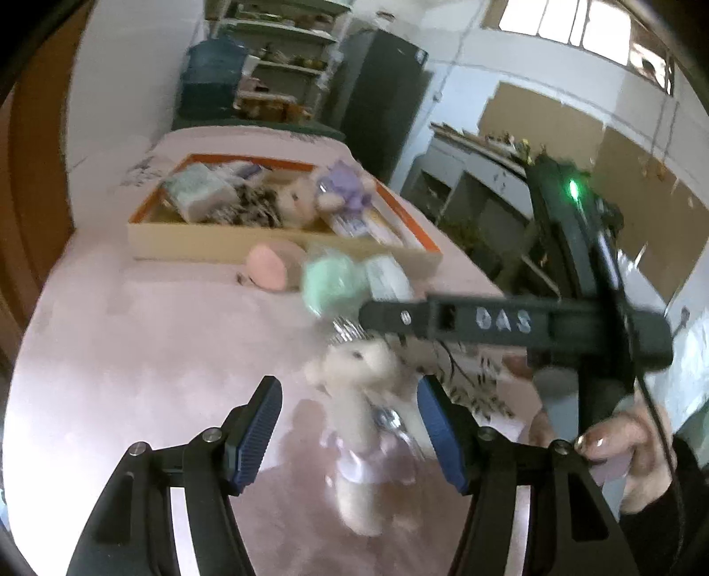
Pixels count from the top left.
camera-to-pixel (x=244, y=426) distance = 8 cm
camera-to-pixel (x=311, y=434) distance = 13 cm
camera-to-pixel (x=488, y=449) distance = 7 cm
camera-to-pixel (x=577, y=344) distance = 7 cm
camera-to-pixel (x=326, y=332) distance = 18 cm
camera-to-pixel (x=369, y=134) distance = 202 cm
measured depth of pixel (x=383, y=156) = 226 cm
